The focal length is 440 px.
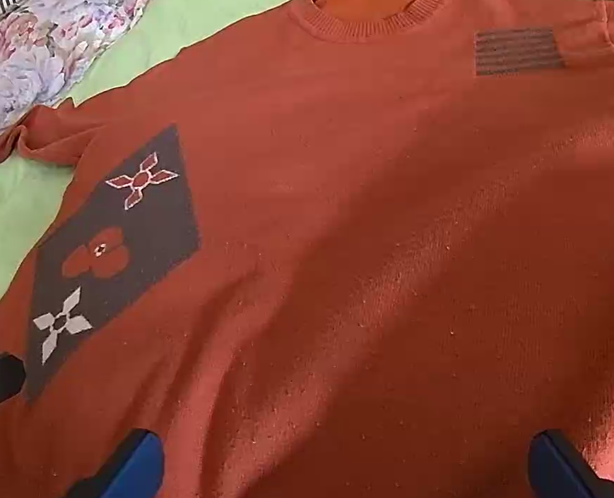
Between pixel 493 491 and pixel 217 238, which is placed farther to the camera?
pixel 217 238

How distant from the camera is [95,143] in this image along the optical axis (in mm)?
383

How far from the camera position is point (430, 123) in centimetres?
27.5

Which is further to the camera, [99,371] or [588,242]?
[99,371]

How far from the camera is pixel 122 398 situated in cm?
20.2

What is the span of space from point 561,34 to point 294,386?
0.347 m

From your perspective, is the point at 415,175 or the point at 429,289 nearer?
the point at 429,289

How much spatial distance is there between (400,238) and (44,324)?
0.245m

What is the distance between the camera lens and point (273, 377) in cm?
18.1

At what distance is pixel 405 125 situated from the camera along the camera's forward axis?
282mm

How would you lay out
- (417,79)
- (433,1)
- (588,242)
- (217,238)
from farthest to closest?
(433,1) > (417,79) > (217,238) > (588,242)

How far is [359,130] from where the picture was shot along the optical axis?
293 mm

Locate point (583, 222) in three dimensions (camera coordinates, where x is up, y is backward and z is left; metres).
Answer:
(0.015, -0.162, -0.120)

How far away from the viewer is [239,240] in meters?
0.256

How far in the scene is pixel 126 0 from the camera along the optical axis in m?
0.686

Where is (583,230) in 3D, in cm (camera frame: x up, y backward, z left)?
(1.2, -16.0, -11.8)

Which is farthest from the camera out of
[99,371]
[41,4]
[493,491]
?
[41,4]

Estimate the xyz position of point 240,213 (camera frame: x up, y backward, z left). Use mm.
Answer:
(23, -272, 42)

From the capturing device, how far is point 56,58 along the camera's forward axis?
0.617m

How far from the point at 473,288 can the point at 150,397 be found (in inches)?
6.30

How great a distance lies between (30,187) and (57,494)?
1.263 feet

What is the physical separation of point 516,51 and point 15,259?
0.480 metres

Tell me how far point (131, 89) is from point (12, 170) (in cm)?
21.6
